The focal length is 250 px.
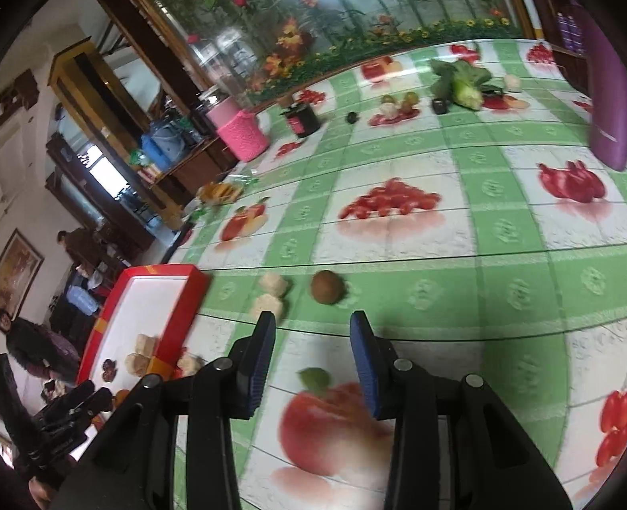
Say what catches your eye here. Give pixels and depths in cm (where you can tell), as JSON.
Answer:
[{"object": "brown kiwi", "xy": [326, 287], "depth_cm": 16.6}, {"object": "green fruit-print cloth", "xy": [453, 281], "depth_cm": 14.1}, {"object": "purple bottle", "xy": [606, 86]}]

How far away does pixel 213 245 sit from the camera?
32.6cm

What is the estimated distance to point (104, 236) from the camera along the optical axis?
240.7 cm

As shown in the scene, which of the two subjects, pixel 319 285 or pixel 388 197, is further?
pixel 388 197

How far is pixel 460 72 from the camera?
23.4 centimetres

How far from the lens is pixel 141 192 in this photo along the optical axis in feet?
6.08

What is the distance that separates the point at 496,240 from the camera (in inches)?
5.47

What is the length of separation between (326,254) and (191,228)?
32.1cm

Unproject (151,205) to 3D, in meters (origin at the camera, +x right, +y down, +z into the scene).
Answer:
(-1.589, -0.492, 1.996)

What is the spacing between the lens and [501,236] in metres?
0.14

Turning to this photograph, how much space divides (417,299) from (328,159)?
24.0 centimetres

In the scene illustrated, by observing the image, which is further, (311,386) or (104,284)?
(104,284)

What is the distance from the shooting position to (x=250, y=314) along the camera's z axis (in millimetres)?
209

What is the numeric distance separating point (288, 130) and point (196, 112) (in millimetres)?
1114

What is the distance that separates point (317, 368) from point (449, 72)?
0.40 m

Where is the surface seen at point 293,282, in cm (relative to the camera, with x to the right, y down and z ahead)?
(-1.7, 2.4, 20.8)

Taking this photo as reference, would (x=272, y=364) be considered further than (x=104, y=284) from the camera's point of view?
No

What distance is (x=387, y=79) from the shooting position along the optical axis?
15.79 inches
